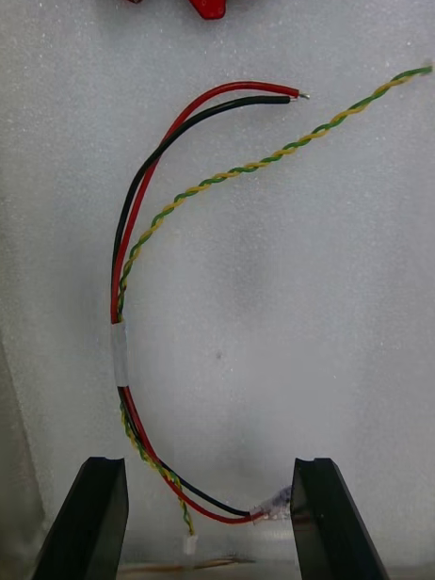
**Give the depth of the point at (225,527) relative to the camera. Give it in centimetres. A rough figure will do. Answer in JSON.**
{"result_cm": 17}

**Give the depth of the point at (157,49) relative to the camera. Give it in centimetres. A rough figure will do. Answer in JSON.**
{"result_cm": 10}

**Give the depth of the point at (404,12) relative to the camera. Give it in centimetres. A rough figure will do. Answer in JSON.**
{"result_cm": 10}

**Give the depth of the point at (186,55) relative to the camera. Give it in centimetres. A rough figure will do. Answer in JSON.**
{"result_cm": 10}

**Give the depth of the point at (287,69) relative to the camera. Give it in centimetres. A rough figure will do. Answer in JSON.**
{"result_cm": 10}

**Give the depth of the point at (88,457) relative to the camera. Give it in centimetres. A rough figure will do. Answer in JSON.**
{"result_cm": 15}

**What depth would a depth sensor at the camera report for the point at (284,542), in centimetres? A rough figure will do. Answer in JSON.**
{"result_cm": 17}

**distance the point at (404,12) and the point at (284,542)
Give it in centimetres. A rough figure will do. Answer in JSON.**
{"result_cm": 20}

